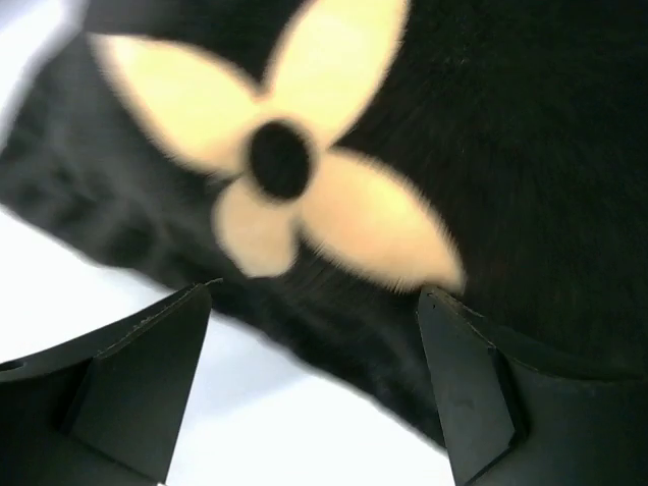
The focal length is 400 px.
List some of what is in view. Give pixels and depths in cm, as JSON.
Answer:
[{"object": "pillowcase", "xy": [488, 152], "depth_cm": 13.5}]

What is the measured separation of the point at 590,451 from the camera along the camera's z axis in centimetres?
5.6

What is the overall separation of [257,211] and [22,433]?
0.105 m

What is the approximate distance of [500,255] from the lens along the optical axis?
0.139m

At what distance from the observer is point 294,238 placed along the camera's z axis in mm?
154

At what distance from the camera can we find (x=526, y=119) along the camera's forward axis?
13.2 centimetres

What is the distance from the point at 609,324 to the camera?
0.445 feet

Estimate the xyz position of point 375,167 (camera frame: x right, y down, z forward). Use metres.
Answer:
(0.018, -0.027, 0.143)

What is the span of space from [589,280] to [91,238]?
236 mm

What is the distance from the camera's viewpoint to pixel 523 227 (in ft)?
0.449

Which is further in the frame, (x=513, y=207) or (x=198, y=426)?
(x=198, y=426)

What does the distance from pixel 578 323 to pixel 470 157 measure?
0.070 meters

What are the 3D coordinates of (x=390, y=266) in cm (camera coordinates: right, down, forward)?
(2.5, 0.9, 14.7)

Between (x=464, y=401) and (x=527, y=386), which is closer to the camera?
(x=527, y=386)

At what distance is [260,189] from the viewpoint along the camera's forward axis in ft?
0.500

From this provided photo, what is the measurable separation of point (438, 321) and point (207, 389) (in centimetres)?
18.8

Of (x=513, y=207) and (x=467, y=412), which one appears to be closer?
(x=467, y=412)

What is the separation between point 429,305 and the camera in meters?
0.134
